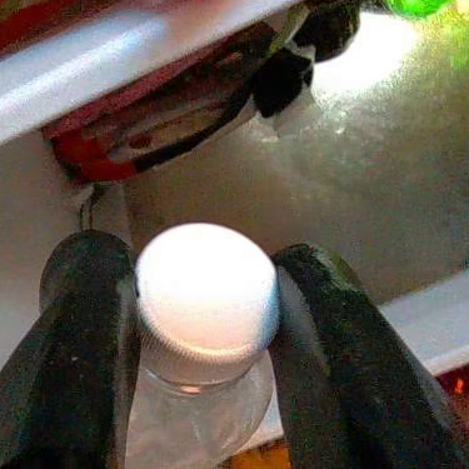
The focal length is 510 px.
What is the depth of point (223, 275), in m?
0.091
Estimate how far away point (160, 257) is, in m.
0.092
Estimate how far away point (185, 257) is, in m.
0.092
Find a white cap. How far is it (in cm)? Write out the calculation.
Position in the image: (206, 285)
Opposite edges: (203, 224), (212, 383)
Apparent size = √((212 − 203)² + (383 − 224)²) = 159 px
Actual size ≈ 2.9 cm
Distance from the camera = focal length × actual size / apparent size = 510 × 2.9 / 159 = 9.3 cm
